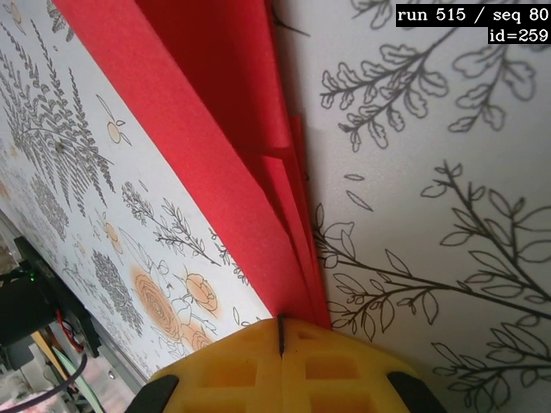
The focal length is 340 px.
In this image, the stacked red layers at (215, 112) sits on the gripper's left.
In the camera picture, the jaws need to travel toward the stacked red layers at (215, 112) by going up.
